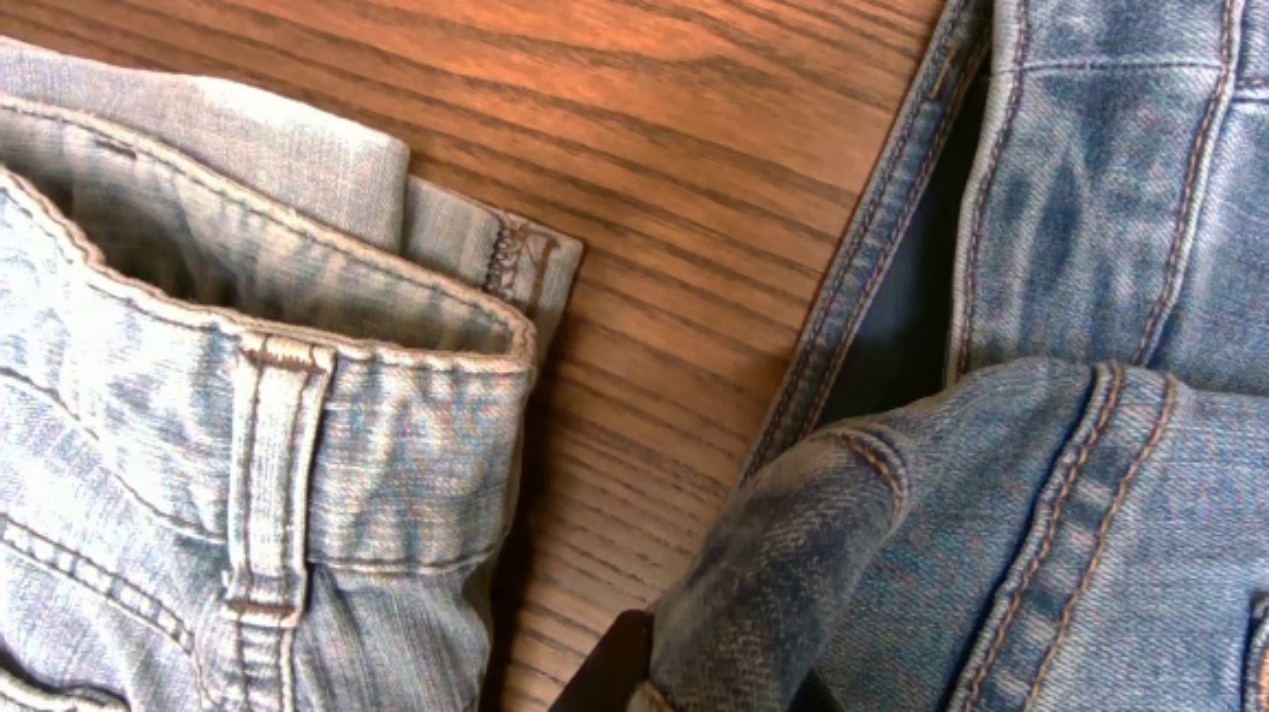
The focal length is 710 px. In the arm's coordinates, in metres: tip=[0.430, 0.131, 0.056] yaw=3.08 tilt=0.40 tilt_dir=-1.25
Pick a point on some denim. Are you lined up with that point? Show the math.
Denim: pixel (266, 382)
Going straight down, the gripper lands at: (697, 648)
Error right in the image ≈ -0.064 m
Error up in the image ≈ 0.035 m
Image right, in the arm's axes = (cos(yaw), sin(yaw)) = (cos(3.08), sin(3.08)) = (-0.998, 0.062)
Image up, in the arm's axes = (-sin(yaw), cos(yaw)) = (-0.062, -0.998)
Move = error right × image right + error up × image up = -0.064 × (-0.998, 0.062) + 0.035 × (-0.062, -0.998) = (0.062, -0.039) m
New position = tip + move = (0.430, 0.131) + (0.062, -0.039) = (0.492, 0.092) m
Length of the move = √(0.062² + (-0.039)²) = 0.073 m
Lined up (within 0.02 m)? 0.073 ≥ 0.02, so no
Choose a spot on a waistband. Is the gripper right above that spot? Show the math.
Waistband: pixel (134, 358)
Going straight down, the gripper lands at: (697, 648)
Error right in the image ≈ -0.085 m
Error up in the image ≈ 0.038 m
Image right, in the arm's axes = (cos(yaw), sin(yaw)) = (cos(3.08), sin(3.08)) = (-0.998, 0.062)
Image up, in the arm's axes = (-sin(yaw), cos(yaw)) = (-0.062, -0.998)
Move = error right × image right + error up × image up = -0.085 × (-0.998, 0.062) + 0.038 × (-0.062, -0.998) = (0.082, -0.043) m
New position = tip + move = (0.430, 0.131) + (0.082, -0.043) = (0.512, 0.088) m
Length of the move = √(0.082² + (-0.043)²) = 0.093 m
Lined up (within 0.02 m)? 0.093 ≥ 0.02, so no
